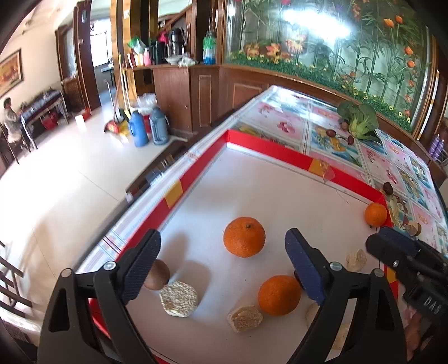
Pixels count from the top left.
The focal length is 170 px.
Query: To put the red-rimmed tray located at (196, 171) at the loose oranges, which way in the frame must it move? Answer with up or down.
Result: Down
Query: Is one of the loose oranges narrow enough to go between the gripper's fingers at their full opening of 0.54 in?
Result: No
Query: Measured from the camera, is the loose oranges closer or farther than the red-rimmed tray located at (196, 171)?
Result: Closer
